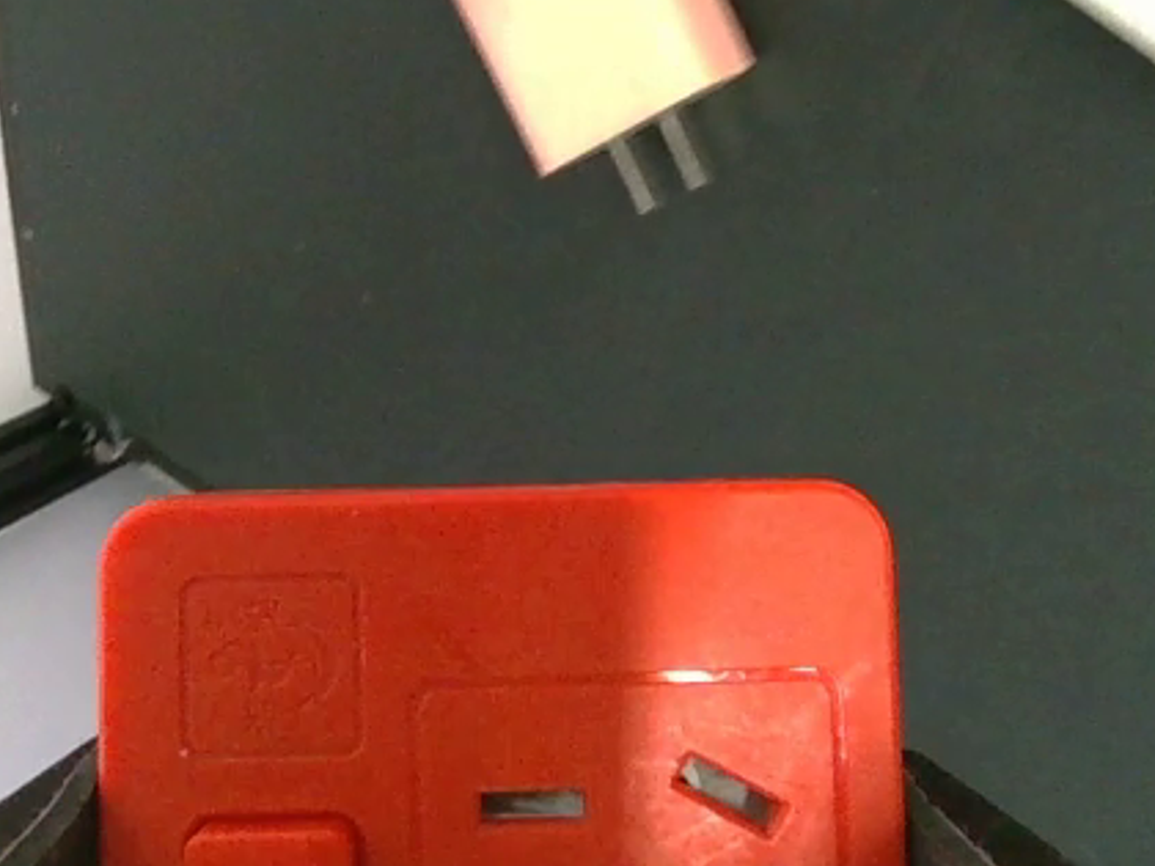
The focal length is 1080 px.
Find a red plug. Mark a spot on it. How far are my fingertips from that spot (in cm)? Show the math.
Where the fingertips would meet: at (512, 799), depth ≈ 9.6 cm
Red plug: at (493, 782), depth ≈ 7.8 cm
Ahead = object depth - fingertip depth = 7.8 - 9.6 = -1.8 cm
Right of the fingertips ≈ -0.1 cm
Down from the fingertips ≈ -0.8 cm
Straight-line distance = √(ahead² + right² + down²) = √((-1.8)² + (-0.1)² + (-0.8)²) = 2.0 cm
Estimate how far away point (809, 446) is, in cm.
23.5
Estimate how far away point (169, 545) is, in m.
0.079
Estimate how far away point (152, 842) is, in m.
0.078
